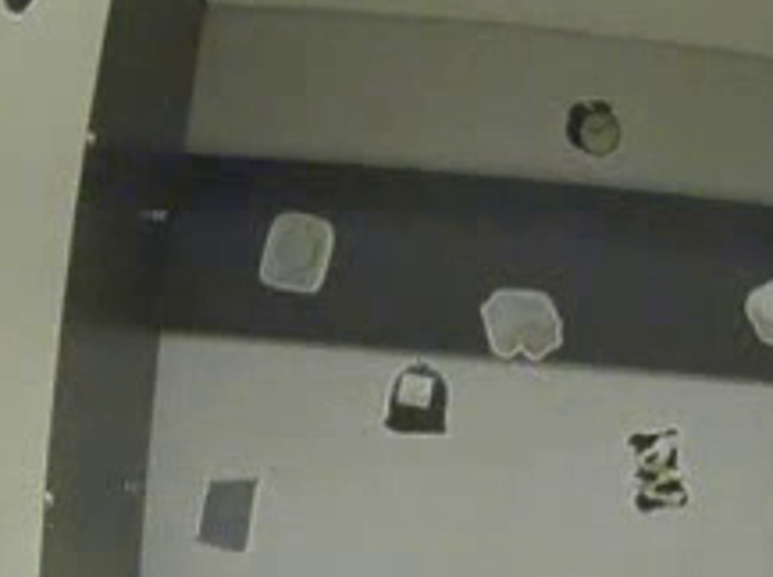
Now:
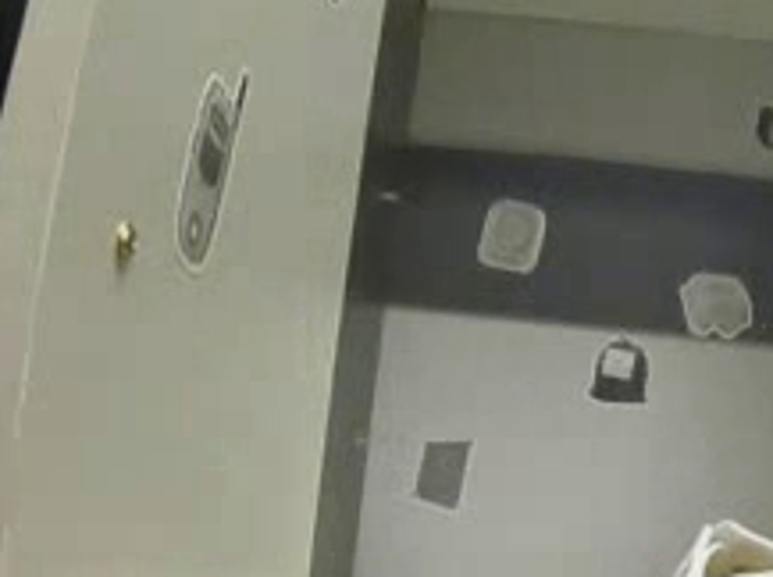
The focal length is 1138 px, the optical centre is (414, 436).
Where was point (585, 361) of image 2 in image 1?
[379, 389]
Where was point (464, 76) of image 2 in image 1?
[244, 77]
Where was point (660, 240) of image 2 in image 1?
[460, 254]
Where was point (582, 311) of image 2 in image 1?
[375, 334]
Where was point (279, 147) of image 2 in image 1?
out of view
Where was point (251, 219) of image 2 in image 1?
out of view
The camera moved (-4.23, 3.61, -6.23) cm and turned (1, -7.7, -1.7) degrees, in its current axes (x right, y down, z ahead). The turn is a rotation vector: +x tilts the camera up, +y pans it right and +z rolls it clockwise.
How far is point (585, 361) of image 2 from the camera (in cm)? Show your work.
Same point in image 1: (379, 389)
Lens distortion: too large to triangulate
Depth ≈ 72.9 cm
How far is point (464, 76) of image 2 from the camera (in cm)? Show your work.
Same point in image 1: (244, 77)
Lens distortion: too large to triangulate
Depth ≈ 72.5 cm
